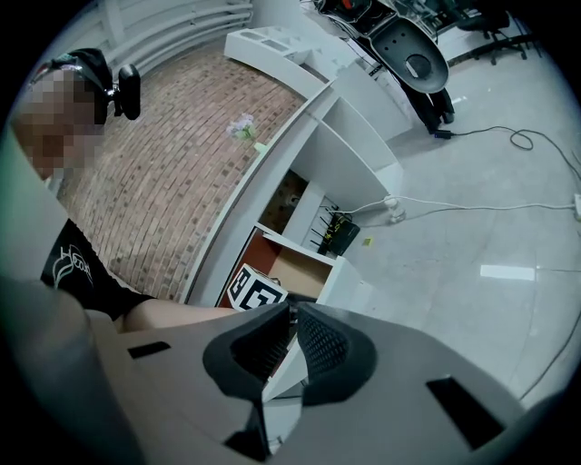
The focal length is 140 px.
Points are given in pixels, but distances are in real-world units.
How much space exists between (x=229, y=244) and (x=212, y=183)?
28.48 inches

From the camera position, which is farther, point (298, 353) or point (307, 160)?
point (307, 160)

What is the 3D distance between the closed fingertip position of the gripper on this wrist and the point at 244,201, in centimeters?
36.2

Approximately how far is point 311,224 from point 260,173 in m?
0.683

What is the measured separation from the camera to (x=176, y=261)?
30.36 inches

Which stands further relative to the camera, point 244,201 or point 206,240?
point 244,201

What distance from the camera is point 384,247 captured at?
27.51 inches

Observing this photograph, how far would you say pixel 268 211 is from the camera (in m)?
0.983

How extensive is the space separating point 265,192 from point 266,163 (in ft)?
0.352

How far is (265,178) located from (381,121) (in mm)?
1452

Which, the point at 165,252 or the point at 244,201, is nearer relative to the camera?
the point at 244,201

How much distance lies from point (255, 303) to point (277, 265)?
1.034ft

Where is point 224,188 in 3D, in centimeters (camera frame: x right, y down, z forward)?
(-47.3, -31.2, 90.6)

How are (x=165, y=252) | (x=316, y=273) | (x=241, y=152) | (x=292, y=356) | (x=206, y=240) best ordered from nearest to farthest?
(x=292, y=356) < (x=206, y=240) < (x=316, y=273) < (x=165, y=252) < (x=241, y=152)

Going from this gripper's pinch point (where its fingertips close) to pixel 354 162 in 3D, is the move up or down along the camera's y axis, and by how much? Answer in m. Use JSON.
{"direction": "up", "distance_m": 0.416}

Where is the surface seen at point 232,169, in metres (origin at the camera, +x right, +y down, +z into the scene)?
(-0.430, -0.466, 0.926)

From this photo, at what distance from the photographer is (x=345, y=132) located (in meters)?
0.763

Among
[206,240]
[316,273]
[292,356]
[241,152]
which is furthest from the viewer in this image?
[241,152]

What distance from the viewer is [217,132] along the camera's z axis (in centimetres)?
86.5

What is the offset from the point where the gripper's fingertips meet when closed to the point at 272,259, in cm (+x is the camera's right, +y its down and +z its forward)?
(-5.9, 5.1, 39.8)

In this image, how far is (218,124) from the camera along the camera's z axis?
86.2 cm

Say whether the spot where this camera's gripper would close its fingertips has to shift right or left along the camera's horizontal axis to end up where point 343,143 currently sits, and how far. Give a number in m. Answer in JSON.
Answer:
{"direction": "right", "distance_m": 0.262}

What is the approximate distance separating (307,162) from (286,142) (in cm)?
37.4

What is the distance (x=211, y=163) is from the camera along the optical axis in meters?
0.861

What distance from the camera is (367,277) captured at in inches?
27.51

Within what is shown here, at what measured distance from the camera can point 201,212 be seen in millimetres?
846

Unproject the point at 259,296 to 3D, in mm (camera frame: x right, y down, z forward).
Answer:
(-47, 97, 191)
